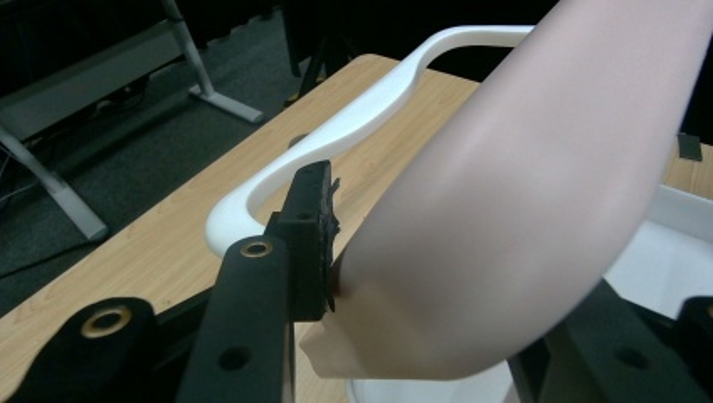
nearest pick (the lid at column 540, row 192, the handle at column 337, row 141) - the lid
